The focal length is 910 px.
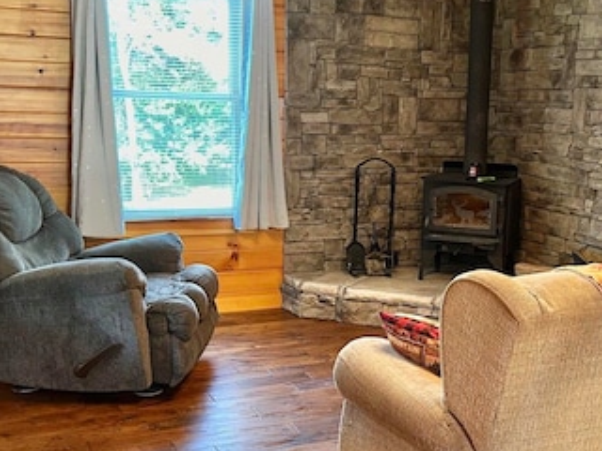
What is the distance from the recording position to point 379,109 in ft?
20.2

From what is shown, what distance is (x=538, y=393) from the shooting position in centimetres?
229

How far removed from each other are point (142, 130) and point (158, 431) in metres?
2.27

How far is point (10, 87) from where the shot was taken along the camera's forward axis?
5.31m

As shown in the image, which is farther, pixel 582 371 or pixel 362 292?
pixel 362 292

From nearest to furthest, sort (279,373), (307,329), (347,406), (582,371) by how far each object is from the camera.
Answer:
(582,371), (347,406), (279,373), (307,329)

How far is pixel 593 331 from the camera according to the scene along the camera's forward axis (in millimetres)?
2281

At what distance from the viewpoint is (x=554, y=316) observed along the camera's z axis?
2210 millimetres

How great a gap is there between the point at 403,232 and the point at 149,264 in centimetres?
205

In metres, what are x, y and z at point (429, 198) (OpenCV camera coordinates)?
(0.85, -0.18, 5.93)

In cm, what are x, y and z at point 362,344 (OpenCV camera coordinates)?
(19, 38, 286)

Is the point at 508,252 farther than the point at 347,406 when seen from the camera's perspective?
Yes

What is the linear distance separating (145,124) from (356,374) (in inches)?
129

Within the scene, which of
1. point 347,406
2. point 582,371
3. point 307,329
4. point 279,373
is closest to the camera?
point 582,371

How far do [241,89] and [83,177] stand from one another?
1106mm

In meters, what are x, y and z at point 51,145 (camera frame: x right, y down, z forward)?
(-1.40, -0.45, 5.44)

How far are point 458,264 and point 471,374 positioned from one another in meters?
3.91

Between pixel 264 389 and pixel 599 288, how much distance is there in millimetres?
2416

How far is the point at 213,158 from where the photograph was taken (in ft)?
19.1

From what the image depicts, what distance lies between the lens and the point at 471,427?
233 centimetres

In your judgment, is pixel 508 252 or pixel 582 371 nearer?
pixel 582 371

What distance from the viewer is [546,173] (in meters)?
5.95

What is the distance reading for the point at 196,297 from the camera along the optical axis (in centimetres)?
457
